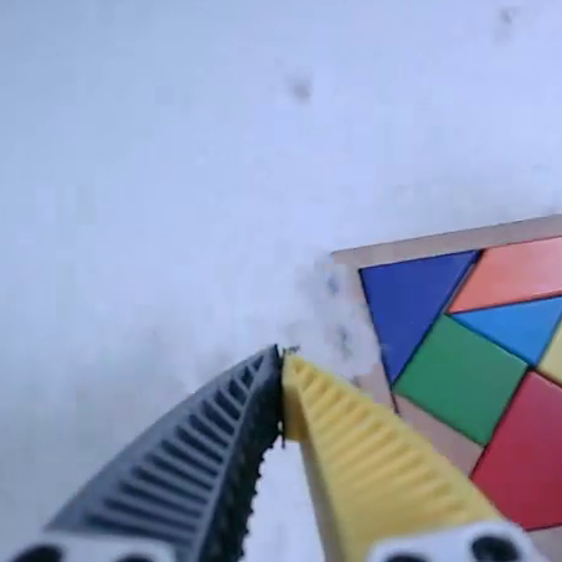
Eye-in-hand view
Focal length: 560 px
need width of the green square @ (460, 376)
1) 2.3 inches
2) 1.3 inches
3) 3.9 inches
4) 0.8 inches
2
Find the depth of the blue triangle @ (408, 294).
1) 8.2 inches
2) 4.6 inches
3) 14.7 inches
1
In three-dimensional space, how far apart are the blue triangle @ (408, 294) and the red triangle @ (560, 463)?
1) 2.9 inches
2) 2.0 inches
1
